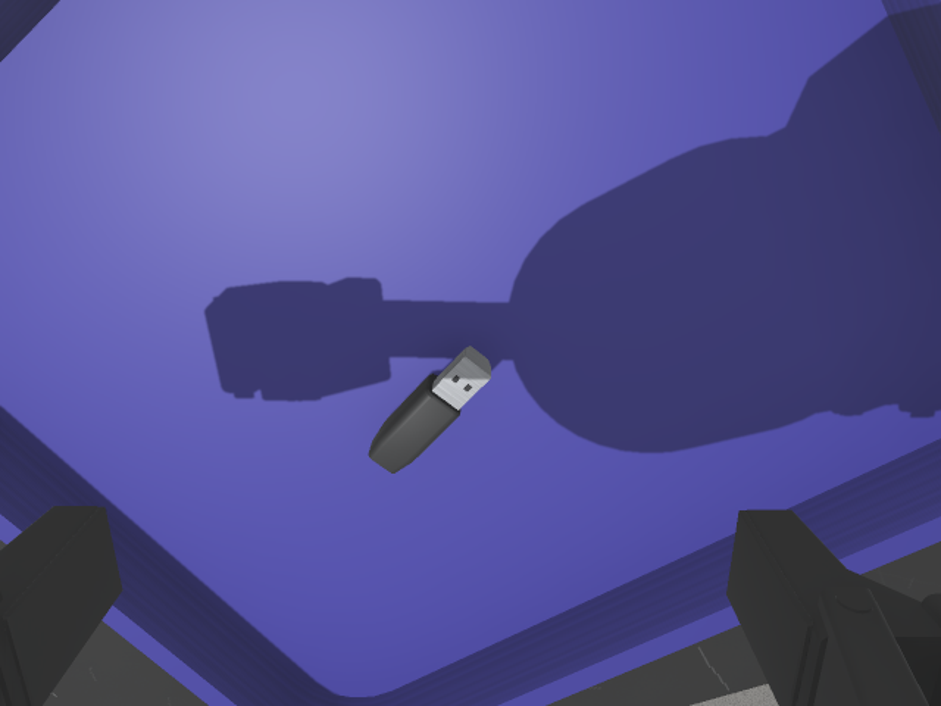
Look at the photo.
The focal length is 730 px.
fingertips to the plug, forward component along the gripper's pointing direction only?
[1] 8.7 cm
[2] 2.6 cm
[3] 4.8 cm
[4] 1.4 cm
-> 3
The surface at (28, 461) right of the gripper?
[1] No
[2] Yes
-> 1
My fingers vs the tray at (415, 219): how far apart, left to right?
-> left by 0.4 cm
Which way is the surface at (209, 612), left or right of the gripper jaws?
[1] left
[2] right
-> 1
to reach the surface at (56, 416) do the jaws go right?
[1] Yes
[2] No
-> 2
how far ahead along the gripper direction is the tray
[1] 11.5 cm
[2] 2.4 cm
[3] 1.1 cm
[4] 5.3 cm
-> 4
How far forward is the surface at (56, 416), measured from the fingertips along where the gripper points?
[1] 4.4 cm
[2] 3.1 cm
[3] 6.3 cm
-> 3
